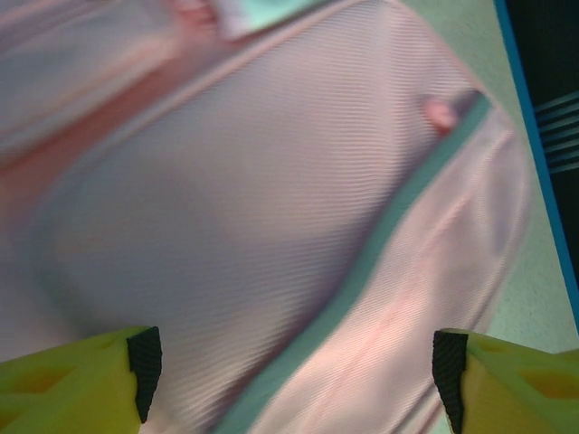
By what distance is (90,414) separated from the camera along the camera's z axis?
65mm

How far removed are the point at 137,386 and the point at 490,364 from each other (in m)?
0.078

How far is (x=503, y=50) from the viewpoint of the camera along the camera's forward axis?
1.865 feet

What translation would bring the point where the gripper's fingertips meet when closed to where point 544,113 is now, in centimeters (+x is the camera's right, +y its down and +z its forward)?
(43.7, -21.2, 50.7)

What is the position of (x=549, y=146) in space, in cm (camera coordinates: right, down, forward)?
(44.8, -12.0, 60.0)

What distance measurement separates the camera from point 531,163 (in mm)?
557

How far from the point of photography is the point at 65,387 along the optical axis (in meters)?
0.063

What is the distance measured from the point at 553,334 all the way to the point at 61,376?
62.5 centimetres

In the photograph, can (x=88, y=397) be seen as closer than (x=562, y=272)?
Yes

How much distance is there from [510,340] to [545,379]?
1.500ft

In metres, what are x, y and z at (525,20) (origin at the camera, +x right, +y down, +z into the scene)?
(0.408, -0.340, 0.604)

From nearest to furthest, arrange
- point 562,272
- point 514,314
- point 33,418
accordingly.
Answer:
point 33,418 → point 514,314 → point 562,272

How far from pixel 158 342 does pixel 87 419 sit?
31mm

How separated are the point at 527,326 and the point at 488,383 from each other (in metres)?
0.506

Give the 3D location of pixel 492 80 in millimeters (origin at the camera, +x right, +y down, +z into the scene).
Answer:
(309, -206, 530)

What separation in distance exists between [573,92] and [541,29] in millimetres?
122

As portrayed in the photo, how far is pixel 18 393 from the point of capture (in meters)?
0.062

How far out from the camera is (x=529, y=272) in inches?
19.59

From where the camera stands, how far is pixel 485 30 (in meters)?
0.545

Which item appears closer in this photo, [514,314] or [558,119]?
[514,314]

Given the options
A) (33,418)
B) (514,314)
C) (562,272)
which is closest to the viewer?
(33,418)

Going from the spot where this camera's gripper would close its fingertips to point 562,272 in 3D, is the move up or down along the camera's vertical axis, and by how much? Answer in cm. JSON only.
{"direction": "down", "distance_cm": 5.6}

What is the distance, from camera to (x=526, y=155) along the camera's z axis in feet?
1.811

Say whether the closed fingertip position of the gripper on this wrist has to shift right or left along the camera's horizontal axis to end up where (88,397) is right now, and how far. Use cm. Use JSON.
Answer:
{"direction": "left", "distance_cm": 3.8}

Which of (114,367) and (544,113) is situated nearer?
(114,367)

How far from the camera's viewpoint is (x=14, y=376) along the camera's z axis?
2.62 inches

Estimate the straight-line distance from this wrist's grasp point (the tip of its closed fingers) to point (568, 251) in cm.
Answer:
68.4
